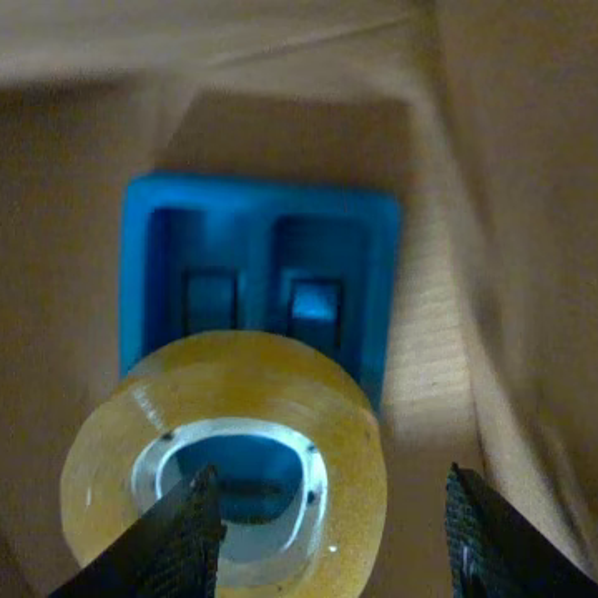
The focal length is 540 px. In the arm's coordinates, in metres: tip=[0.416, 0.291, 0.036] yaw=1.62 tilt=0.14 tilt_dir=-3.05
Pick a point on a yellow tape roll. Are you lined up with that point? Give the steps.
Yellow tape roll: pixel (220, 374)
Going straight down, the gripper lands at: (335, 477)
Error right in the picture ≈ -0.021 m
Error up in the picture ≈ 0.019 m
Picture right, in the arm's axes = (cos(yaw), sin(yaw)) = (cos(1.62), sin(1.62)) = (-0.049, 0.999)
Picture up, in the arm's axes = (-sin(yaw), cos(yaw)) = (-0.999, -0.049)
Move = error right × picture right + error up × picture up = -0.021 × (-0.049, 0.999) + 0.019 × (-0.999, -0.049) = (-0.018, -0.022) m
New position = tip + move = (0.416, 0.291) + (-0.018, -0.022) = (0.398, 0.269) m
Length of the move = √((-0.018)² + (-0.022)²) = 0.028 m
Lined up (within 0.02 m)? 0.028 ≥ 0.02, so no
